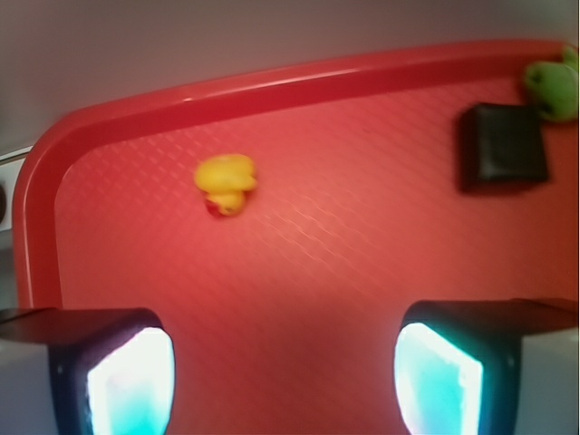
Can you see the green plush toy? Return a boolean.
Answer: true
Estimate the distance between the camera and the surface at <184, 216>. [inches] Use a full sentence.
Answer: Along the camera's viewing axis, the surface at <184, 216> is 6.8 inches out.
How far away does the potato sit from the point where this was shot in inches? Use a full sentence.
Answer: I don't see a potato.
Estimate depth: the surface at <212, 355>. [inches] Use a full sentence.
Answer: By my estimate, the surface at <212, 355> is 6.5 inches from the camera.
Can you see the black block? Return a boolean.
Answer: true
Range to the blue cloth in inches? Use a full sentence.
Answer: No blue cloth in view, so I can't say.
